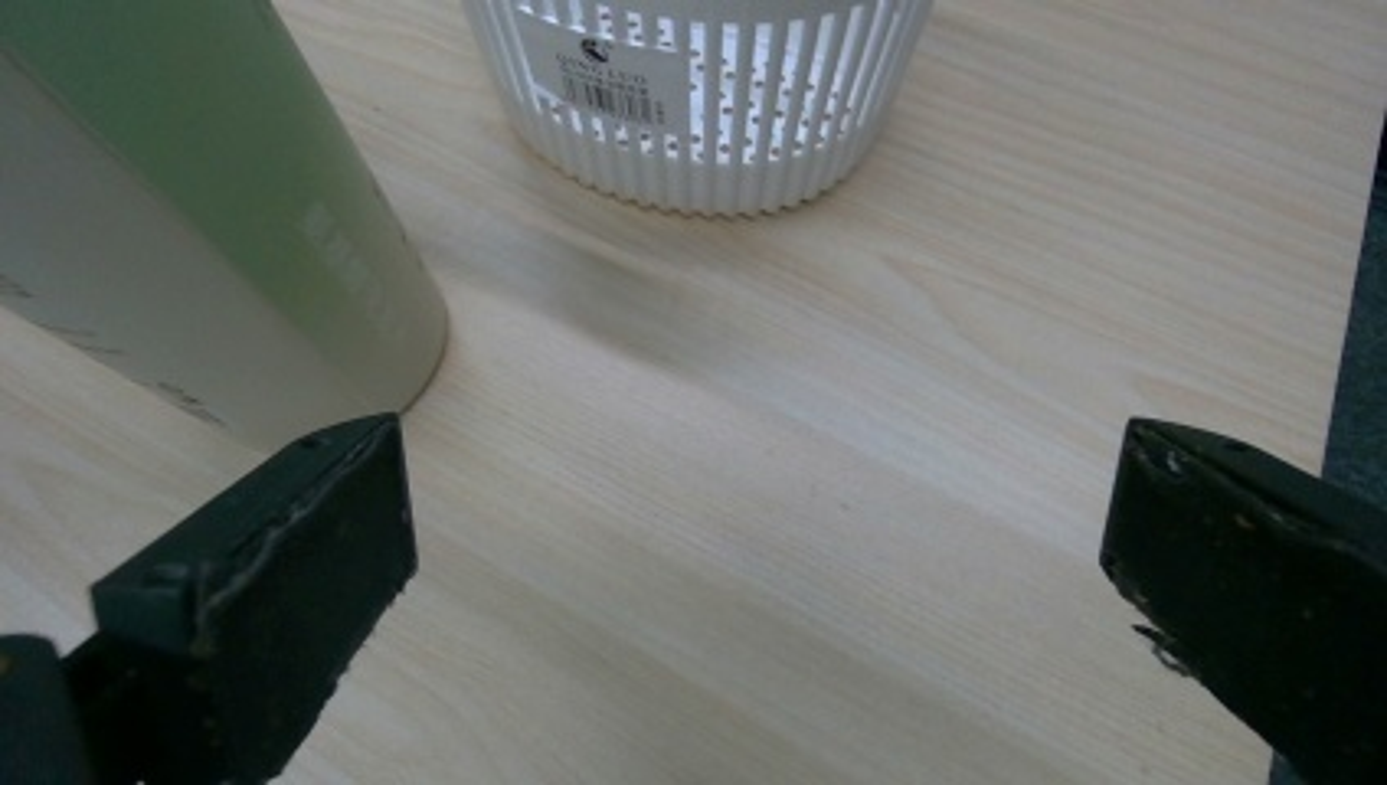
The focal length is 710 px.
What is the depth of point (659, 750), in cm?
18.4
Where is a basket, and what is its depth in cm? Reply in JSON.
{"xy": [704, 99], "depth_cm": 20.1}
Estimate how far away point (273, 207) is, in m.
0.143
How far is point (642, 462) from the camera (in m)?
0.218
